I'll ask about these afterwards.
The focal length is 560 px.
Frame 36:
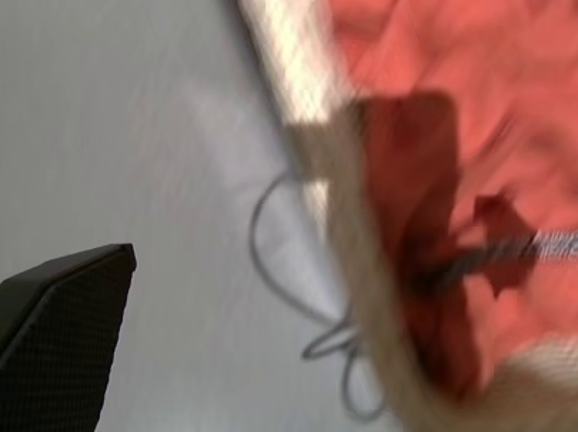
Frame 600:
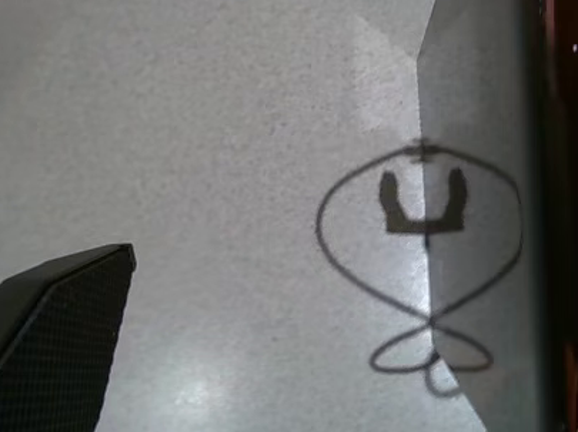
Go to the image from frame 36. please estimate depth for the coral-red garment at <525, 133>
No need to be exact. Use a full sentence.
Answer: The distance from the camera to the coral-red garment at <525, 133> comes out to 0.23 m.
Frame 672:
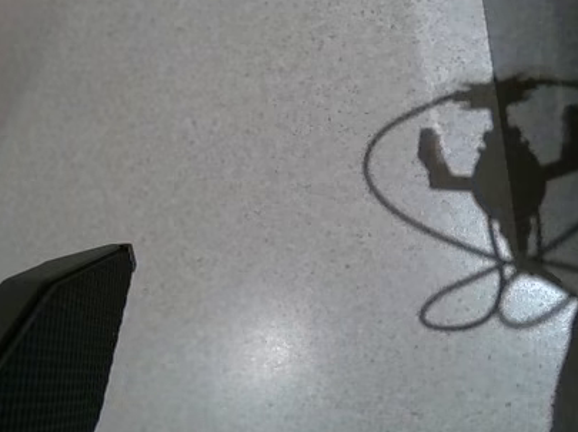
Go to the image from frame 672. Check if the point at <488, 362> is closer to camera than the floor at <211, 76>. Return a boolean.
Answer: true
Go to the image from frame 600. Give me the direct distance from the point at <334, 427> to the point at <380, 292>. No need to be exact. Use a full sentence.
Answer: From the point at <334, 427> to the point at <380, 292> it is 0.14 m.
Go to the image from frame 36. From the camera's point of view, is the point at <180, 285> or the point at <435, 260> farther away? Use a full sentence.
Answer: Comparing how far the point at <435, 260> and the point at <180, 285> are from the camera, the farther is the point at <180, 285>.
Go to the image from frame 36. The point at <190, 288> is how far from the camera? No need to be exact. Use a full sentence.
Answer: From the lens, the point at <190, 288> is about 0.64 m away.
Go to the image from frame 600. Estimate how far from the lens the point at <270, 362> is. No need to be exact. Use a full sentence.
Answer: Along the camera's viewing axis, the point at <270, 362> is 0.58 m out.
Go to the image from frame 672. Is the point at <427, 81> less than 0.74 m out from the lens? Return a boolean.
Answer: true
